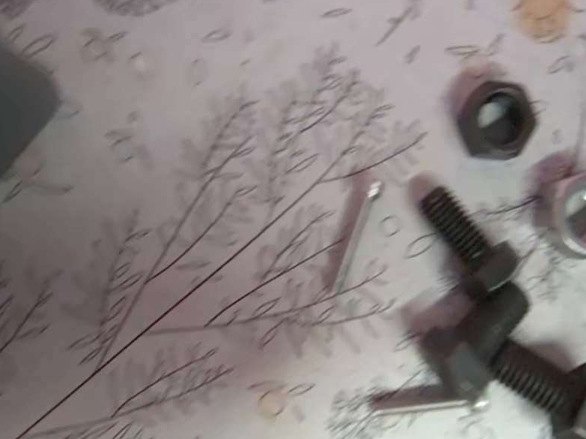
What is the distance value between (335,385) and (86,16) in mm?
123

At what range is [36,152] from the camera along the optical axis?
155 mm

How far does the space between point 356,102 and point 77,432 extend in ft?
0.392

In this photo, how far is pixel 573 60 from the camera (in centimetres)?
15.0

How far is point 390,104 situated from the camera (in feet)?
0.499

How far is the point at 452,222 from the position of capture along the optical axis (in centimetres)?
14.7

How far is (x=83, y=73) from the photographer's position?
154 millimetres

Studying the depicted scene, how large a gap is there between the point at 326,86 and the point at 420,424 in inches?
3.96

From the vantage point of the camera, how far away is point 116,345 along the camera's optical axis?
154 mm

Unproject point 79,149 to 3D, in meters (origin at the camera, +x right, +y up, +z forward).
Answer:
(-0.059, 0.018, 0.154)

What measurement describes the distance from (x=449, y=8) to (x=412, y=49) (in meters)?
0.017

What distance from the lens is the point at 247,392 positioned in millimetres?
153

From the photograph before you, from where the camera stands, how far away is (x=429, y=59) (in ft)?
0.498

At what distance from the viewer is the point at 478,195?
0.497 feet

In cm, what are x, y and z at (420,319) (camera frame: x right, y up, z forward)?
(4.0, -2.9, 15.2)

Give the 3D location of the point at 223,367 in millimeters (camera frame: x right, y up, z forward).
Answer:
(-19, -41, 153)

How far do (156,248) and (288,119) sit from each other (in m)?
0.052

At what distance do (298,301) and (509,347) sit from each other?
6.4 centimetres
